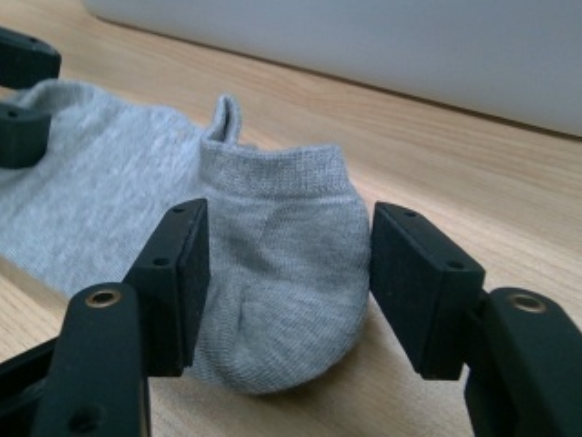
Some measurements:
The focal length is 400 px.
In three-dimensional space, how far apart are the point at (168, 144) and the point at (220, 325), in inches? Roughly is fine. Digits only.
3
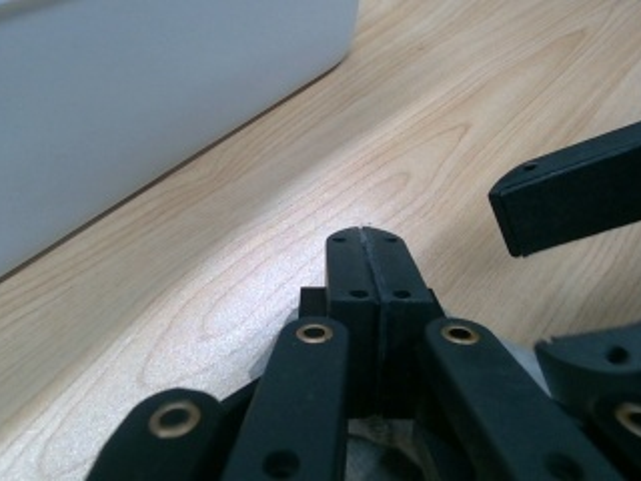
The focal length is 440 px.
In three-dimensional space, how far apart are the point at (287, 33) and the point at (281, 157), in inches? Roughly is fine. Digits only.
2
